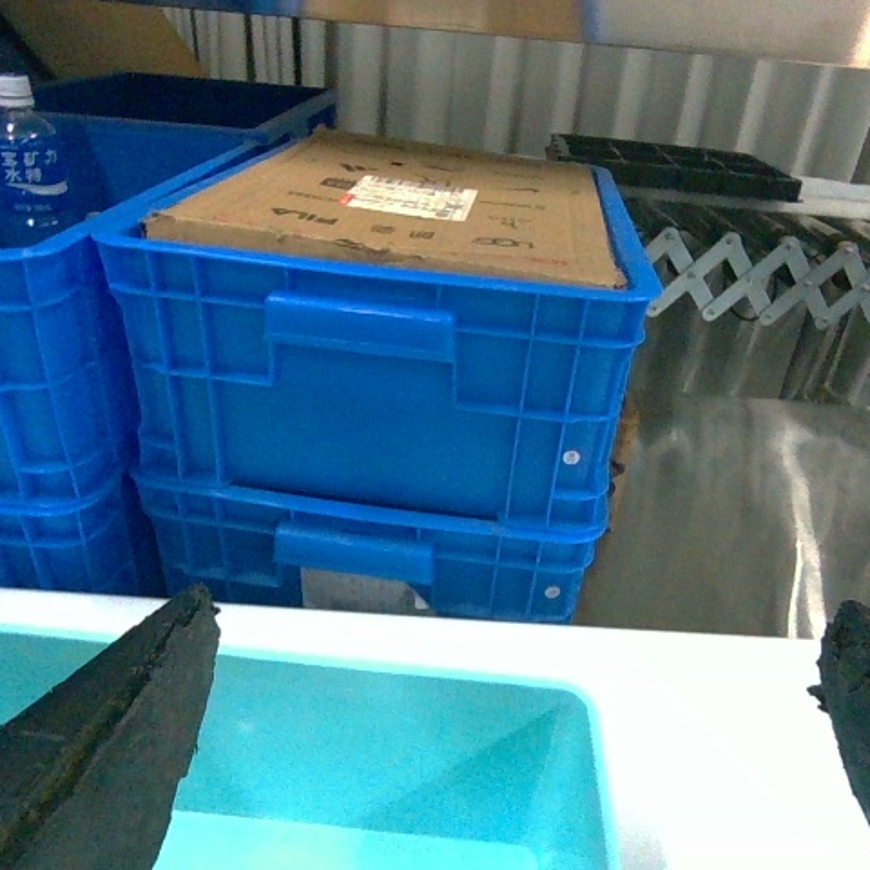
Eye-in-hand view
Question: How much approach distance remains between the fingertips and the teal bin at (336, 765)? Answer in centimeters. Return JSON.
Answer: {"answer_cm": 12.4}

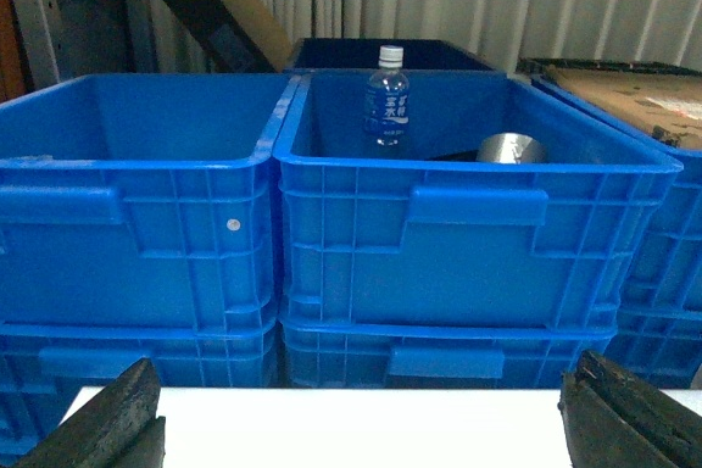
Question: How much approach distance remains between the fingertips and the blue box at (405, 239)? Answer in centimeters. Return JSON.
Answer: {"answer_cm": 28.2}

